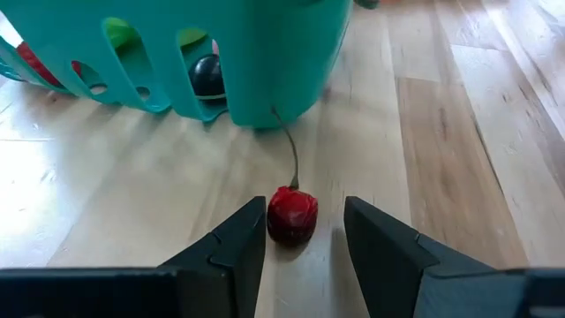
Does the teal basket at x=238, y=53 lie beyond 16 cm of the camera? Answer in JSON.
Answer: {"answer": false}
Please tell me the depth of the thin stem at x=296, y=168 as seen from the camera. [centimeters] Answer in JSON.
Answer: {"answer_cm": 13.3}
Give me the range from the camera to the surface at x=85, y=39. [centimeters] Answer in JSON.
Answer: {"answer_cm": 10.3}
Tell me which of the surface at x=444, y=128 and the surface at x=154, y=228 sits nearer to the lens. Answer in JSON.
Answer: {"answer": "surface at x=154, y=228"}
